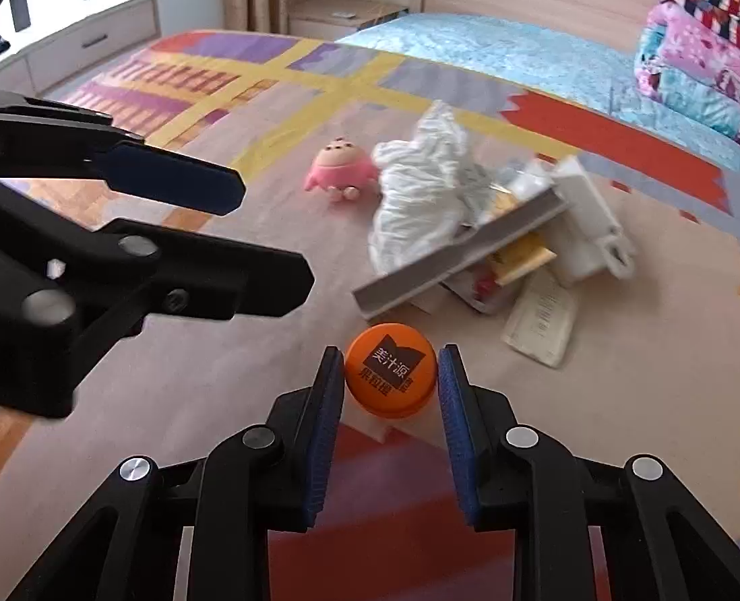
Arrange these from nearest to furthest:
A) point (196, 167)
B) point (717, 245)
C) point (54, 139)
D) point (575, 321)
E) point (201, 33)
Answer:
point (54, 139) → point (196, 167) → point (575, 321) → point (717, 245) → point (201, 33)

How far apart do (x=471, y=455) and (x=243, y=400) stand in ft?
0.299

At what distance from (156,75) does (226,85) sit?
0.342 ft

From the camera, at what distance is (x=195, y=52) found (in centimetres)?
34.7

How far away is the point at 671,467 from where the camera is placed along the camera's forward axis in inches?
4.54

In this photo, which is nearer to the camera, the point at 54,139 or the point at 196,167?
the point at 54,139

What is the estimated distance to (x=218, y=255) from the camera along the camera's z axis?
0.287 feet

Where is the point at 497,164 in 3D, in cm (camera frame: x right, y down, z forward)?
(7.2, -7.7, 22.0)

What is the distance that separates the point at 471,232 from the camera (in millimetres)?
157

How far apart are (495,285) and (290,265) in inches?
3.60

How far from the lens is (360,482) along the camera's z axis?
123mm

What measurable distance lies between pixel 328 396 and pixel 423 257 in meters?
0.076

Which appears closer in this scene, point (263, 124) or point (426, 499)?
point (426, 499)

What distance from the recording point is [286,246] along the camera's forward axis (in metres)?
0.183

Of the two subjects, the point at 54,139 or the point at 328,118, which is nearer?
the point at 54,139

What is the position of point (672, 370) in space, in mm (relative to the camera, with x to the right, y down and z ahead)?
(126, 33, 139)

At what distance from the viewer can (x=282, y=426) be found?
87 mm

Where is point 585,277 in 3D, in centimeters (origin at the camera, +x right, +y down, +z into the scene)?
(9.7, -0.9, 16.9)

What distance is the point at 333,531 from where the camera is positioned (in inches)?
4.48

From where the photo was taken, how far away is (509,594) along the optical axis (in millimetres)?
98

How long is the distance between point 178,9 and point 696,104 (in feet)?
6.211

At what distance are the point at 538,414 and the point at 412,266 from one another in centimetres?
7.2

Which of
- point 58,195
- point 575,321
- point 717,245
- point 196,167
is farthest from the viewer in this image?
point 58,195
